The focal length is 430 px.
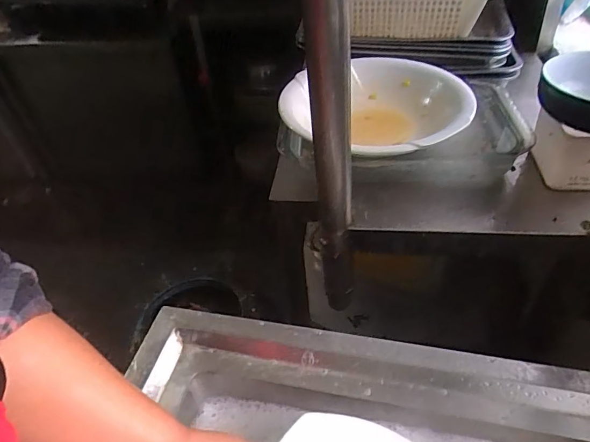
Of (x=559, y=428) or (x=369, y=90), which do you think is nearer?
(x=559, y=428)

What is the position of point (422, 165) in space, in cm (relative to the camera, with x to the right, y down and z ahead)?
(18.5, -8.1, 62.3)

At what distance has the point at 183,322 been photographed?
22.95 inches

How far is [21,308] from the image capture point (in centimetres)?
33.3

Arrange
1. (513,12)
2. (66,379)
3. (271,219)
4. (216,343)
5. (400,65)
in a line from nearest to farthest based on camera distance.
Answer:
(66,379) → (216,343) → (400,65) → (513,12) → (271,219)

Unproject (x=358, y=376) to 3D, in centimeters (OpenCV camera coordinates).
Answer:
(7.8, 19.0, 52.3)

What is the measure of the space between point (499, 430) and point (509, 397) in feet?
0.130

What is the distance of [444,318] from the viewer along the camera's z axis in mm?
1035

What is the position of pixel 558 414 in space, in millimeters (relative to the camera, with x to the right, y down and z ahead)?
(294, 217, 479)

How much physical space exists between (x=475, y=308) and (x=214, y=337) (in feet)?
2.207

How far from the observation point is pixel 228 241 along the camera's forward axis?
223.5 cm

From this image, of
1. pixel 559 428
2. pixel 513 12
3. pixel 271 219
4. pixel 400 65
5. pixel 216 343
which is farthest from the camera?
pixel 271 219

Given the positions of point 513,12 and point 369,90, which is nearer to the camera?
point 369,90

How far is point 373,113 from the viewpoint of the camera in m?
0.781

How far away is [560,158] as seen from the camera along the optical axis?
61.3 centimetres

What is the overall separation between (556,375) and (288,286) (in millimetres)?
1779

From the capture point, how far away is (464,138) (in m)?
0.647

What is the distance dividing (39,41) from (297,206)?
1221 mm

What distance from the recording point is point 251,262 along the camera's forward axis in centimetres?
222.4

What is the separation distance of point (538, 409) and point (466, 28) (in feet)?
2.211

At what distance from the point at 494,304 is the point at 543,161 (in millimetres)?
435

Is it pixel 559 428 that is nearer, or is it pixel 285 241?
pixel 559 428

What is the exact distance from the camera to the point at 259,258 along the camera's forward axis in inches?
87.15
